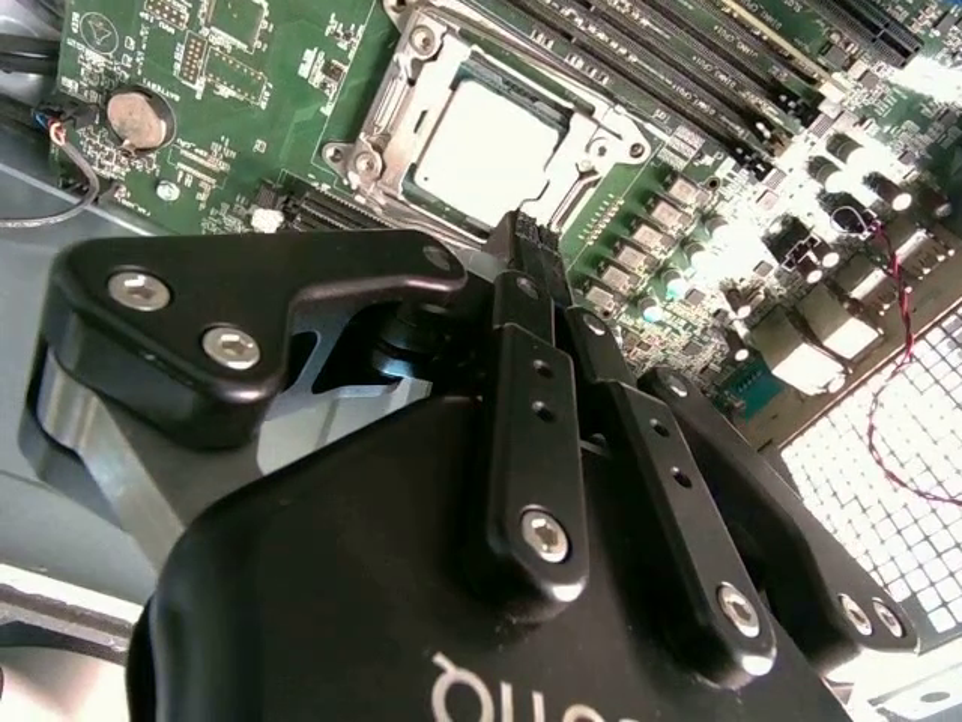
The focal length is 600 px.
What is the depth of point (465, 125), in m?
0.206
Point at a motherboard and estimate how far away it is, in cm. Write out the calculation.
Location: (716, 154)
Edge pixels: (124, 207), (952, 207)
Size in pixels = 952 - 124 = 828 px
Physical size: about 31.5 cm
Distance = focal length * physical size / size in pixels = 600 * 31.5 / 828 = 22.8 cm
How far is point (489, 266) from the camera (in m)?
0.142
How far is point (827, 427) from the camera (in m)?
0.235
